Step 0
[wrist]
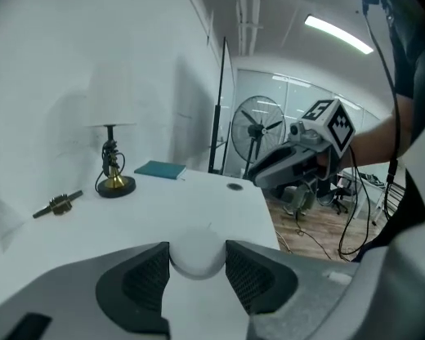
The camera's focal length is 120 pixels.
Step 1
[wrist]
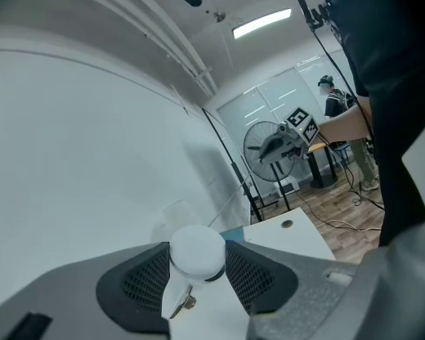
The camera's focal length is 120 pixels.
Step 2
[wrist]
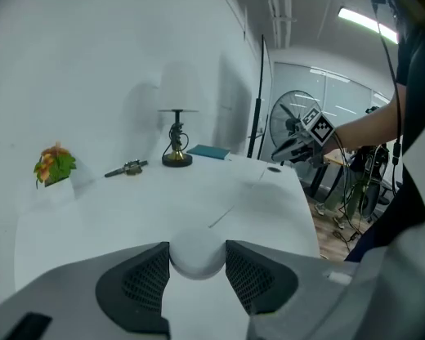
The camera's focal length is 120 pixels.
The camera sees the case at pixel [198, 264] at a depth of eight centimetres.
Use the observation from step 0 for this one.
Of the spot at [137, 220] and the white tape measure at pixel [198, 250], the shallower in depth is the white tape measure at pixel [198, 250].
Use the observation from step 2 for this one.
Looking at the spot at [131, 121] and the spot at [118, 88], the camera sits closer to the spot at [118, 88].
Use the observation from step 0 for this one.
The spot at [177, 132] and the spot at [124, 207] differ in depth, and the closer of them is the spot at [124, 207].
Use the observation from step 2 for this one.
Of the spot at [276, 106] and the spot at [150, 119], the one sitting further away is the spot at [276, 106].
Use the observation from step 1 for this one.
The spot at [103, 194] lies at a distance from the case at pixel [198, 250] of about forty-six centimetres.
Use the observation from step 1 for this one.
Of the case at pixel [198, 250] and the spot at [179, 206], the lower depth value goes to the case at pixel [198, 250].
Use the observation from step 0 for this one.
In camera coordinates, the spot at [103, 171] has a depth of twenty-eight centimetres.
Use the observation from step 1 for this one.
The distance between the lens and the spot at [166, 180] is seventy centimetres.
